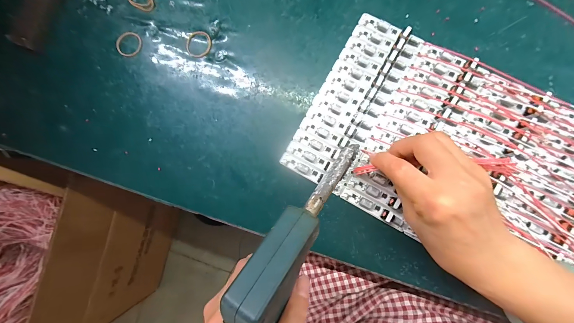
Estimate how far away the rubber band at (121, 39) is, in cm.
30.7
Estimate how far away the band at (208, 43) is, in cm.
29.8
